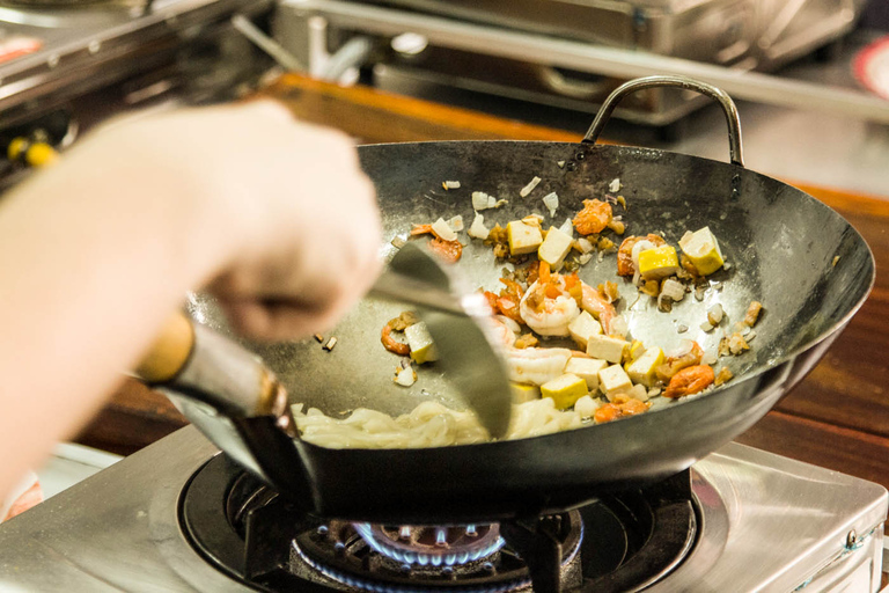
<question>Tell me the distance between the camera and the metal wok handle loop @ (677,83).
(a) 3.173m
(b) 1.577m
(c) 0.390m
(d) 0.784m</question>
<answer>(d) 0.784m</answer>
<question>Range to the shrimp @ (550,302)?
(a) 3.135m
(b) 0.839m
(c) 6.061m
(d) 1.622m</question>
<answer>(b) 0.839m</answer>
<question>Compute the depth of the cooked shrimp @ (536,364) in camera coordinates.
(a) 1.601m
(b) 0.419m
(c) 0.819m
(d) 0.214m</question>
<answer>(c) 0.819m</answer>
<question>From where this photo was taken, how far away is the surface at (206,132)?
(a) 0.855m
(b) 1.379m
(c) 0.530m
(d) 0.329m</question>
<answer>(c) 0.530m</answer>
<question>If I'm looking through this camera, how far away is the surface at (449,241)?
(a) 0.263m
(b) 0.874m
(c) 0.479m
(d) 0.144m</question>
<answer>(b) 0.874m</answer>
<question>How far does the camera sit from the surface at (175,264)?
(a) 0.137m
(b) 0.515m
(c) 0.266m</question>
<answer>(b) 0.515m</answer>
